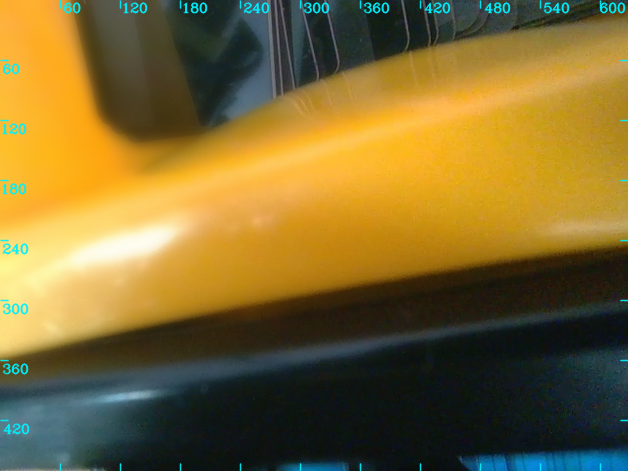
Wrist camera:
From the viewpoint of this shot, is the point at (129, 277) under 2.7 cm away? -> no
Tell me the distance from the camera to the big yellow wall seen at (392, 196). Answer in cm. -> 4.7 cm
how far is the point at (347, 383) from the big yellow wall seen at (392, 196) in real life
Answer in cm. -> 2.3 cm
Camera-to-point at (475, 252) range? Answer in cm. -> 4.7 cm
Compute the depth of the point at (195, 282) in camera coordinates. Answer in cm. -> 5.3 cm
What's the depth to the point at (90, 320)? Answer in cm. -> 5.7 cm
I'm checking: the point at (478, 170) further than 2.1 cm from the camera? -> yes
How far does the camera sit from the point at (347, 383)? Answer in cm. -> 4.4 cm
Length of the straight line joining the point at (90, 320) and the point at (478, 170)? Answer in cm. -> 5.8 cm
